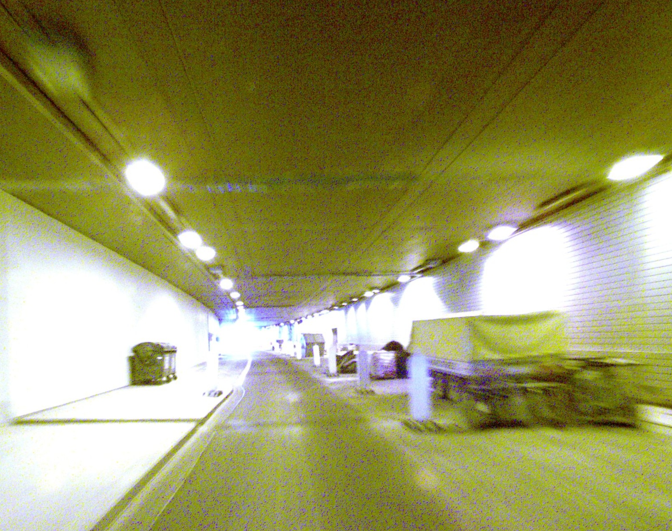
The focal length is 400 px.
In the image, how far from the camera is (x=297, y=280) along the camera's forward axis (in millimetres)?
18183

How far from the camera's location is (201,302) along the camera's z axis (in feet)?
90.7

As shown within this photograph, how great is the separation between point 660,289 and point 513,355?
103 inches

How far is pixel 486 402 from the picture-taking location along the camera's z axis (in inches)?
245

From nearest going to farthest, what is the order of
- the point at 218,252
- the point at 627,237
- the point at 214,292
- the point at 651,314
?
the point at 651,314 → the point at 627,237 → the point at 218,252 → the point at 214,292

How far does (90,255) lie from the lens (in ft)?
34.0

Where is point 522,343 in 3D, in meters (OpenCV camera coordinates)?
(3.52, 1.52, 7.94)

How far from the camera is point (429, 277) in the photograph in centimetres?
1846

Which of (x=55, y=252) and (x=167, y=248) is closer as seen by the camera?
(x=55, y=252)

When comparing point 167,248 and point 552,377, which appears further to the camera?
point 167,248

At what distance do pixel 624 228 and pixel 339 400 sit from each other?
23.3 ft

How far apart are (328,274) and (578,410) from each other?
40.5 feet

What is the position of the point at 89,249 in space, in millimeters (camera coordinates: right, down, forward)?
(-6602, -434, 10392)

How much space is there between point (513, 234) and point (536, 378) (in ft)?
15.5

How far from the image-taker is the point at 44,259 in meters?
8.22

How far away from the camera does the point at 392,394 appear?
11.2 metres

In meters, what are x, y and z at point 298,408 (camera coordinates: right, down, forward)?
(-0.95, 3.49, 9.42)

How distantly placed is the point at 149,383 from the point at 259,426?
7.43 m

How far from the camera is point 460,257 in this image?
15534 mm

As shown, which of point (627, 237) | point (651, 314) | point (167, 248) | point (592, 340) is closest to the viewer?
point (651, 314)

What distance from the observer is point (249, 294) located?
24.1 meters

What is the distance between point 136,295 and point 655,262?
14012 millimetres

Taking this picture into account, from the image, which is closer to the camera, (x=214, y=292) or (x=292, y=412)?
(x=292, y=412)
